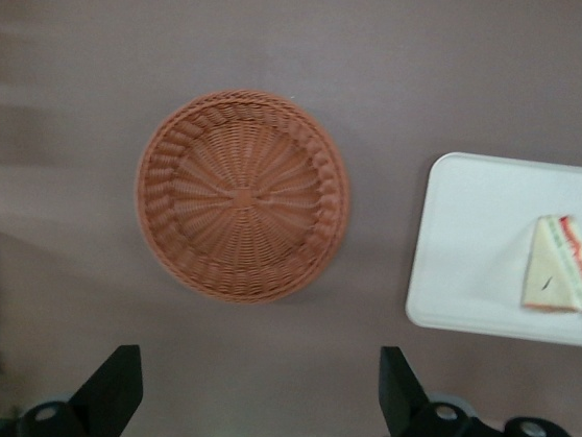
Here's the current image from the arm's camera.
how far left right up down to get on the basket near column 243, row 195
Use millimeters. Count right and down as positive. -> -59, -19
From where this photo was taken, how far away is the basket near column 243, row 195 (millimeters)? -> 592
